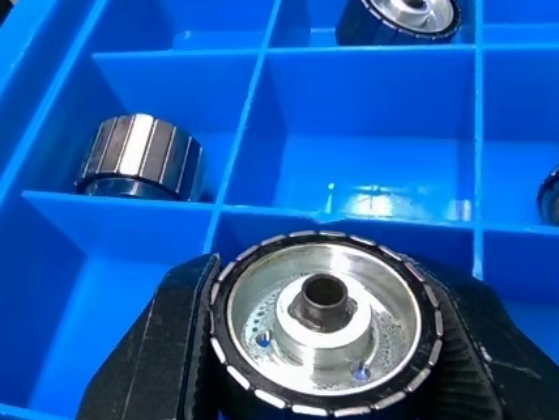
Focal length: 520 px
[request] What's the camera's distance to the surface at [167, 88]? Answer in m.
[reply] 0.152
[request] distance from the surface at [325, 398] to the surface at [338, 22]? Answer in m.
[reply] 0.139
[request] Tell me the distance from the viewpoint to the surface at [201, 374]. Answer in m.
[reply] 0.067
